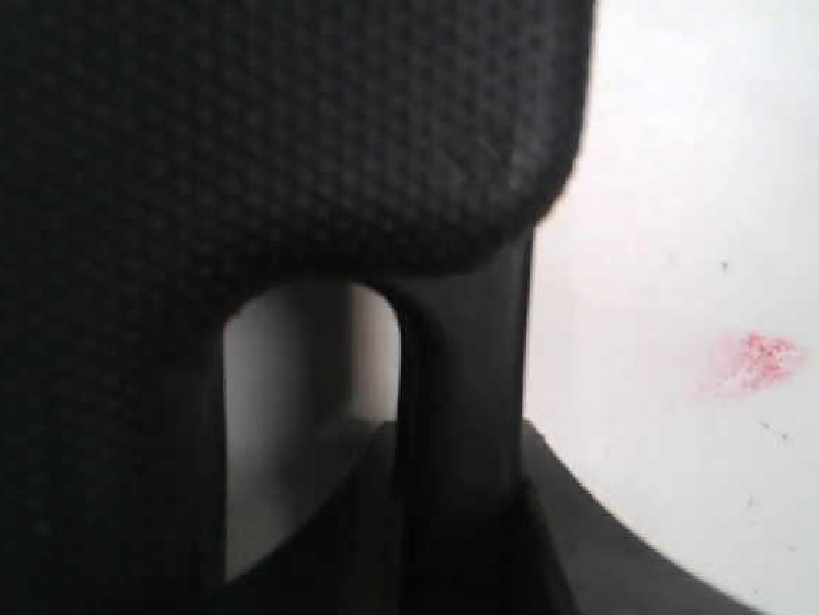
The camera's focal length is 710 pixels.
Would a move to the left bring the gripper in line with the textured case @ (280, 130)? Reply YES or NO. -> YES
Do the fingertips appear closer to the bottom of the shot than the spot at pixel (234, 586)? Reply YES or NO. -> NO
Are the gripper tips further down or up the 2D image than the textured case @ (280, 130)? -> down
